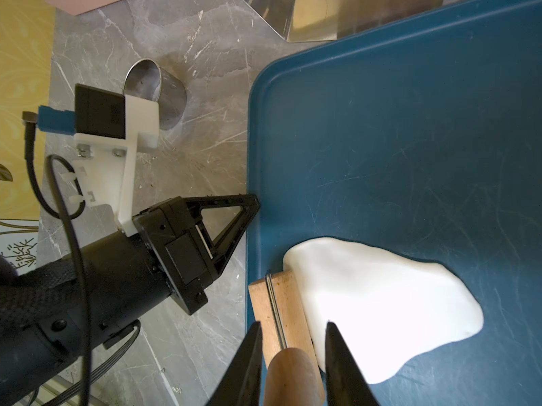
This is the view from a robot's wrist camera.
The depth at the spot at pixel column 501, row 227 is 14.1 cm.
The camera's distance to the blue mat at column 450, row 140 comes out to 15.8 cm.
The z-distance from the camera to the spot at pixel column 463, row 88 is 15.6 cm.
